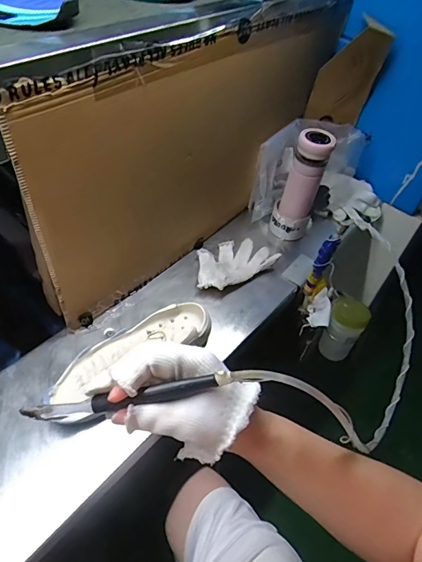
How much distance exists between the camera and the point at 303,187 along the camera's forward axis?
0.826 meters

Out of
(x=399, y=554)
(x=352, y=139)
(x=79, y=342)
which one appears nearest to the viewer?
(x=399, y=554)

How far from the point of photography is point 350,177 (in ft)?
3.356

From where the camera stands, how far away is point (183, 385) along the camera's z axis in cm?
31.1

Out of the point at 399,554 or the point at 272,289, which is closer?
the point at 399,554

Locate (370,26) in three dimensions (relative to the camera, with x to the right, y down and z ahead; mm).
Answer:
(302, -484, 775)

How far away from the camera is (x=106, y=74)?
46.6 centimetres

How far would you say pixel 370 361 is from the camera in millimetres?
1161

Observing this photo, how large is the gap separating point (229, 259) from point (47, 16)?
0.516 meters

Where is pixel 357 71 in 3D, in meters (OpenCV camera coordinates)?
(0.301, -0.433, 0.842)

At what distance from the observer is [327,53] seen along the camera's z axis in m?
0.863

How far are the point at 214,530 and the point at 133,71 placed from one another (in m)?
0.652

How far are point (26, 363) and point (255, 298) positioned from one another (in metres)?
0.413

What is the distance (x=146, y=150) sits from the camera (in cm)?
63.8

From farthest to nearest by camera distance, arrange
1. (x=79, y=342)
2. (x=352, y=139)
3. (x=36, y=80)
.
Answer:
(x=352, y=139) → (x=79, y=342) → (x=36, y=80)

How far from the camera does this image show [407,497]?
35.3cm

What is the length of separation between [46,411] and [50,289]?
1.117 feet

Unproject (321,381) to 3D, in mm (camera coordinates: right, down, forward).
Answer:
(309, 282, 1142)

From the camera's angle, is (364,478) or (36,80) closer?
(364,478)

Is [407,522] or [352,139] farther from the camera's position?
[352,139]

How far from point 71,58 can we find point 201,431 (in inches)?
15.63

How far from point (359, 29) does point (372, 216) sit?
1.383 feet

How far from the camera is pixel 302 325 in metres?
0.867
